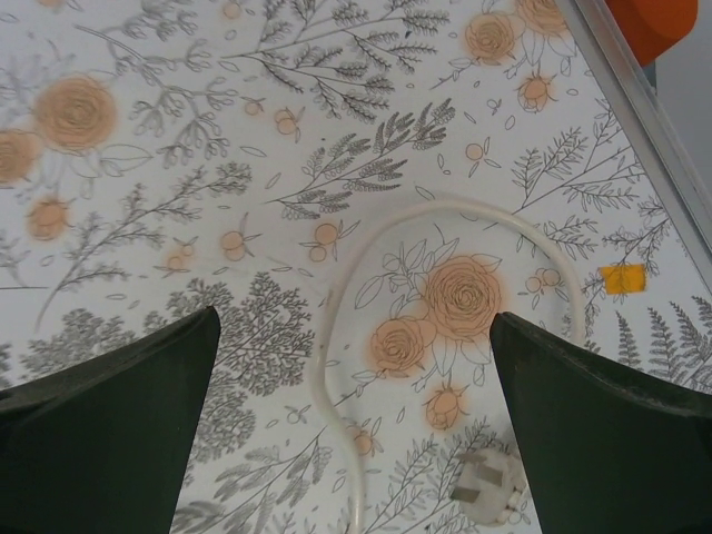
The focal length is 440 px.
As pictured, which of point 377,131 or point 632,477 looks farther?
point 377,131

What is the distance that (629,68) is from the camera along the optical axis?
0.244 meters

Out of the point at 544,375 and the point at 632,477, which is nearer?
the point at 632,477

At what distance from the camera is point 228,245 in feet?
0.728

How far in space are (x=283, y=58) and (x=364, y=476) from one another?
0.720 feet

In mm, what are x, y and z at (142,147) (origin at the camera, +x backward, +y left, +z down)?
(-223, 111, -61)

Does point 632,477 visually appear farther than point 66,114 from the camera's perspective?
No

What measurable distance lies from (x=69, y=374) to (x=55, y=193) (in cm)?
17.2

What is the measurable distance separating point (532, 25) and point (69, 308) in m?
0.286

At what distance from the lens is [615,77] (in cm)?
24.2

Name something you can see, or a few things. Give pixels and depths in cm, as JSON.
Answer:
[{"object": "white plug", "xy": [490, 490], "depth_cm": 21.6}]

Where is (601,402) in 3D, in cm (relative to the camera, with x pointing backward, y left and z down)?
(-8.2, -4.6, 2.6)

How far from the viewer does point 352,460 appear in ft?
0.709

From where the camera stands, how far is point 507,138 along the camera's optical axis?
0.233 metres

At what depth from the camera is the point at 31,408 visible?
6.6cm

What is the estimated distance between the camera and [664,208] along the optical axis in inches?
9.27

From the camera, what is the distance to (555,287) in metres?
0.229

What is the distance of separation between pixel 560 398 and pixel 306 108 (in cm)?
18.7
